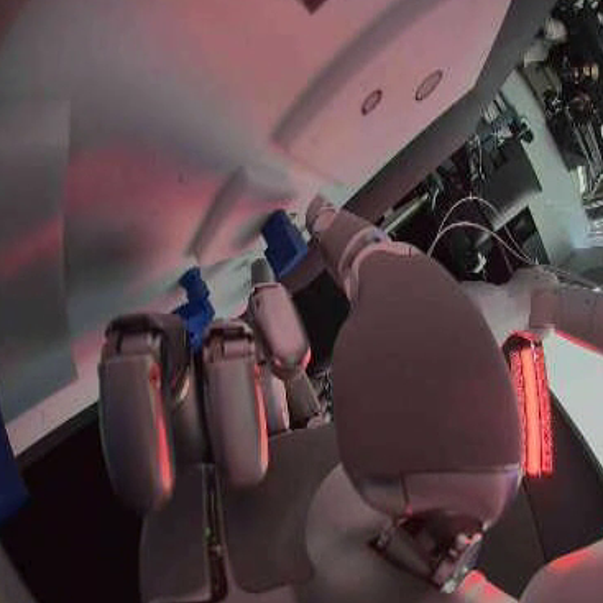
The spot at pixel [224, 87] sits 0.052 m from the camera.
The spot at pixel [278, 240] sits 0.127 m from the camera.
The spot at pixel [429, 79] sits 0.090 m from the camera.
